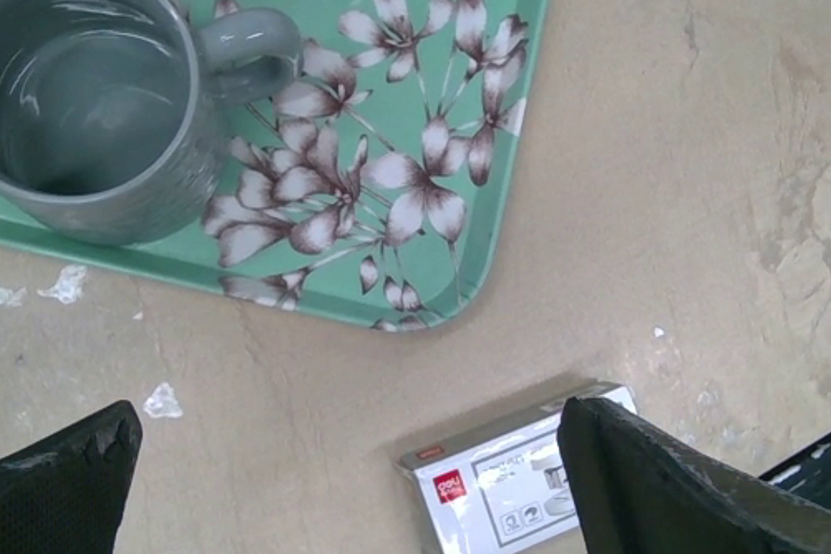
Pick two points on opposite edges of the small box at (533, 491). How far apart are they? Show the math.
True size ~ 5.8 cm
Opposite edges: (505, 417), (551, 536)
Size in the image = sqrt((551 - 505)**2 + (536 - 417)**2) = 128 px
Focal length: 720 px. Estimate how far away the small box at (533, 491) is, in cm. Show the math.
Depth = focal length * true size / size in the image = 720 * 5.8 / 128 = 32.6 cm
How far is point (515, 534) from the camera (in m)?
0.323
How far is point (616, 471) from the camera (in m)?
0.133
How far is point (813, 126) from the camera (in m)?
0.399
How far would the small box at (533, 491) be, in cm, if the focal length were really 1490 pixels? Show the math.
Depth = focal length * true size / size in the image = 1490 * 5.8 / 128 = 67.5 cm
